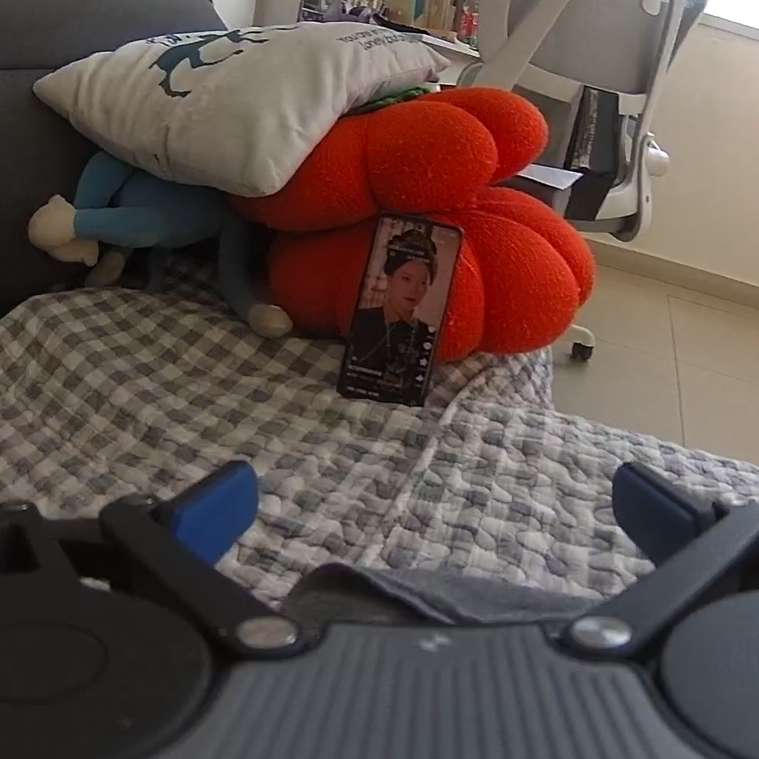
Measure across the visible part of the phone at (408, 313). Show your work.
Real span: about 7.4 cm
Edge pixels: (355, 301), (442, 321)
Span in pixels = sqrt((442 - 355)^2 + (321 - 301)^2) = 89 px
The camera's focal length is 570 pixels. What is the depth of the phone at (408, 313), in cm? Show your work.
Distance from the camera = focal length * real span / span in pixels = 570 * 7.4 / 89 = 47.4 cm
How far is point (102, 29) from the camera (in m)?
0.601
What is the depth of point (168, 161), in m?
0.494
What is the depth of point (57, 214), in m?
0.471
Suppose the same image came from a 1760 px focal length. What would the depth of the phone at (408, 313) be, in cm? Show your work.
Distance from the camera = focal length * real span / span in pixels = 1760 * 7.4 / 89 = 146.3 cm
